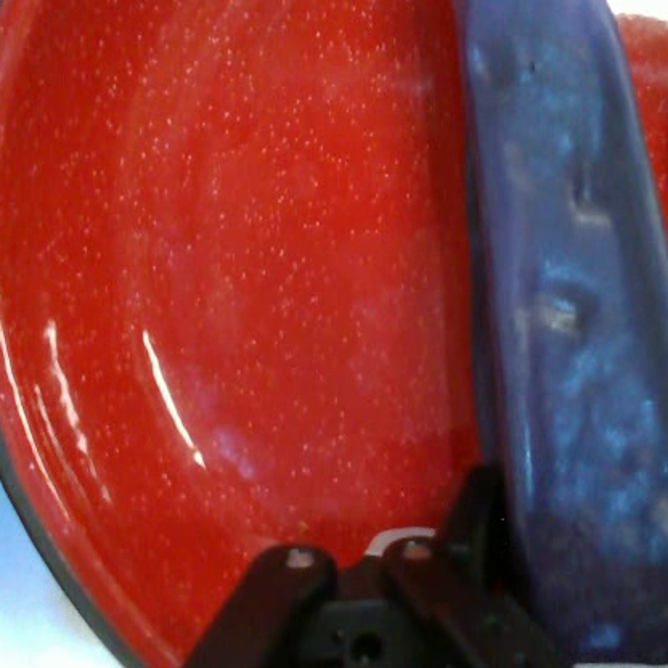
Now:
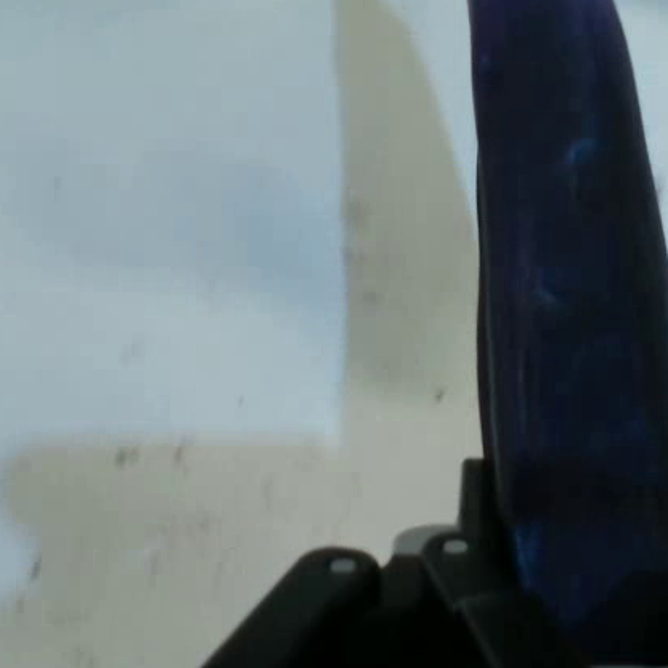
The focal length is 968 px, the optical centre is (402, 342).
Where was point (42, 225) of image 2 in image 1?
out of view
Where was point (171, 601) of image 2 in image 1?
out of view
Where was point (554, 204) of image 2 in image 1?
moved
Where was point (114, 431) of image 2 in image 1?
out of view
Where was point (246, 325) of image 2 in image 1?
out of view
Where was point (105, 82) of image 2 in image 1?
out of view
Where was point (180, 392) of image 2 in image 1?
out of view
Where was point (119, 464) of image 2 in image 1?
out of view
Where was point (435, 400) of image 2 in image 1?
out of view
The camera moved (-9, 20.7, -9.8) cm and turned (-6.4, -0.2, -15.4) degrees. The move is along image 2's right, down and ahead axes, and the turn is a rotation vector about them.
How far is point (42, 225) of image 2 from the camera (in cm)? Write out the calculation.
Same point in image 1: out of view, so can't triangulate
Depth ≈ 28.5 cm
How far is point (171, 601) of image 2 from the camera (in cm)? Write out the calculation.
Same point in image 1: out of view, so can't triangulate
Depth ≈ 28.3 cm
